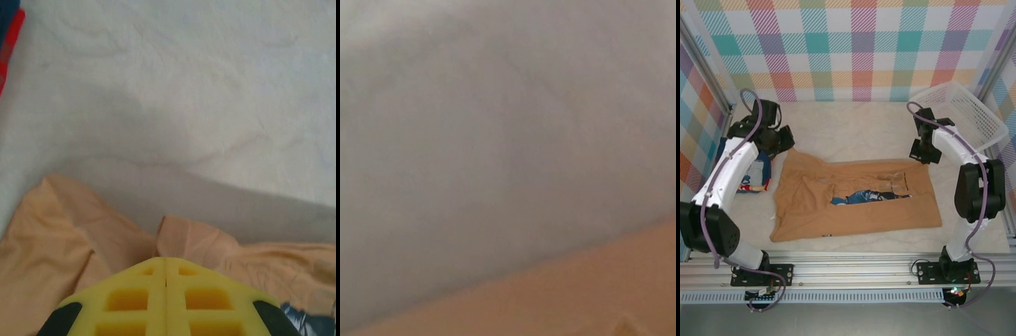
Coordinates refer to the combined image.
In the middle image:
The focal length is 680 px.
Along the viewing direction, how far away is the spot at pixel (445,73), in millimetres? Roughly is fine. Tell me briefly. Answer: Roughly 167 mm from the viewpoint.
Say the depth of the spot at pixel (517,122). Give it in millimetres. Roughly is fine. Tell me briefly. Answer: Somewhere near 168 mm.
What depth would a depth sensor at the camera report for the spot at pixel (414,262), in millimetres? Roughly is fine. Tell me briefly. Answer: Its depth is about 180 mm.
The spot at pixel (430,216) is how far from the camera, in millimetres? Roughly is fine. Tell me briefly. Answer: 176 mm from the camera.
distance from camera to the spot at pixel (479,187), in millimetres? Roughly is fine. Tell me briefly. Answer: Its depth is about 173 mm.
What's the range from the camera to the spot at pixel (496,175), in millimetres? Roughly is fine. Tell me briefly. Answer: Depth: 171 mm.
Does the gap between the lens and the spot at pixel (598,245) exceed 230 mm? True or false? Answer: false
